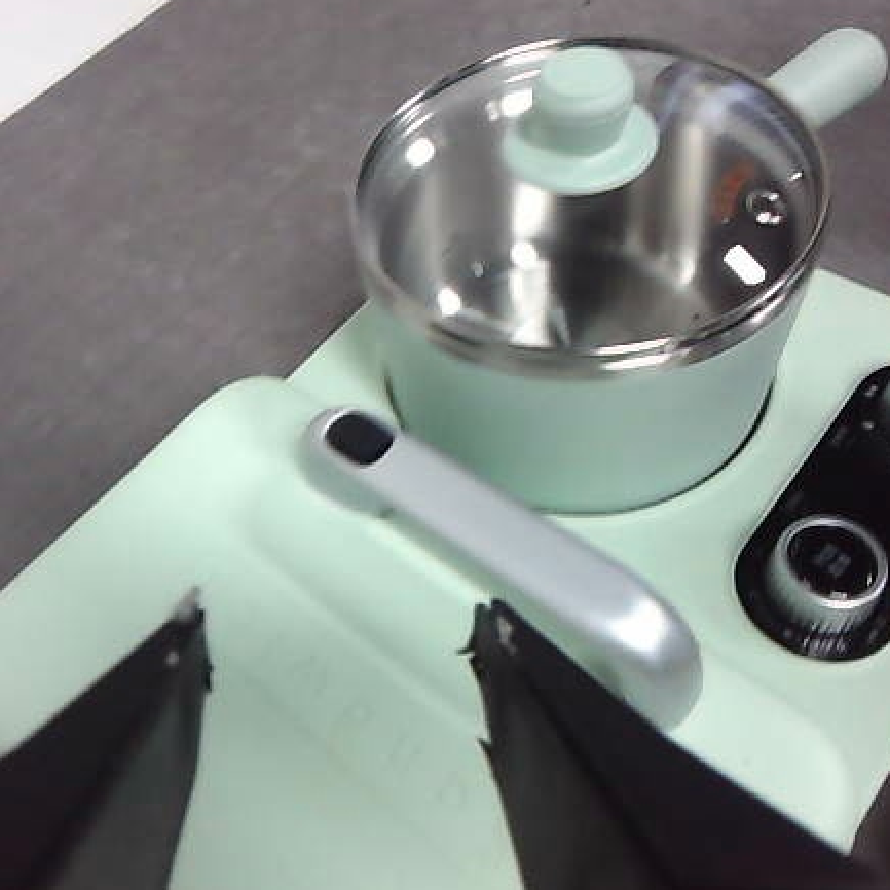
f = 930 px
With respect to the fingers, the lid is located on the right.
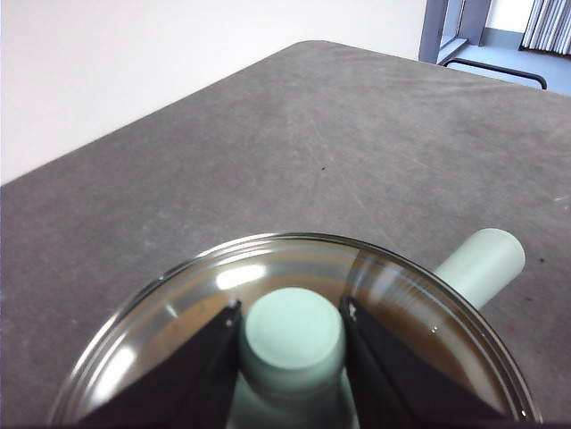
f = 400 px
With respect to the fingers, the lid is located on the right.
